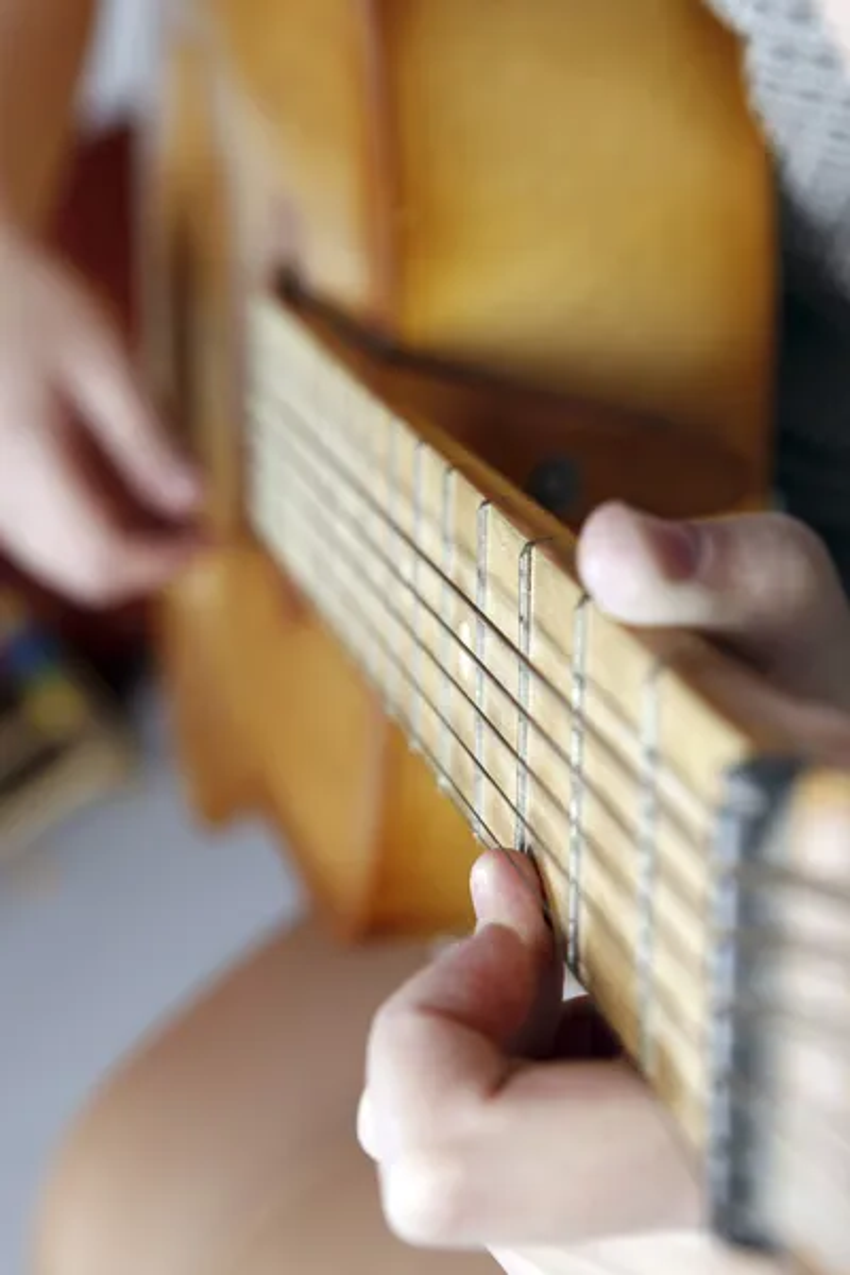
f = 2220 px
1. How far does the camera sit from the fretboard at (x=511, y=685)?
32cm
